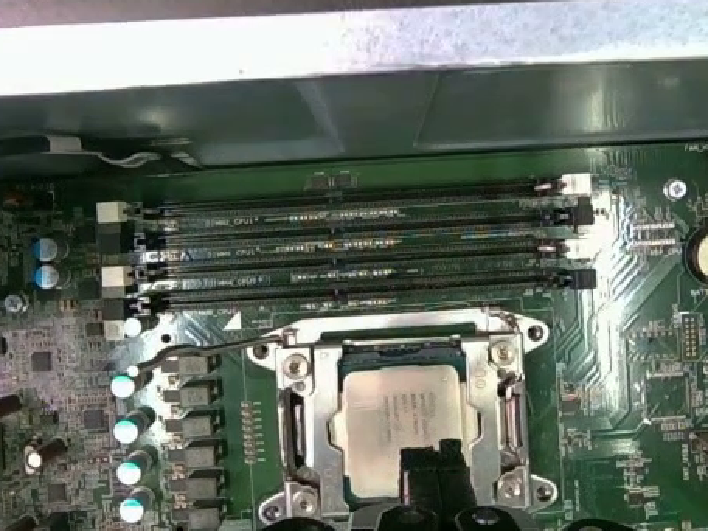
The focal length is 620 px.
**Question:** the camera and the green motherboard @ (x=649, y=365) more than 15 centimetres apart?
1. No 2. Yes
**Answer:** 2

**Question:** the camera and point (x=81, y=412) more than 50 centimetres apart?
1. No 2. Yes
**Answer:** 1

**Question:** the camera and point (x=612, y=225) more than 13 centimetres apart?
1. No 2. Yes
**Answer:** 2

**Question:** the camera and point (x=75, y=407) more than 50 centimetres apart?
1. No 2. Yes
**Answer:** 1

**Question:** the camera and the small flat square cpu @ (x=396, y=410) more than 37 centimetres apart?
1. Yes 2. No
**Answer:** 2

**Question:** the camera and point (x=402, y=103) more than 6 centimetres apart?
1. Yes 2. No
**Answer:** 1

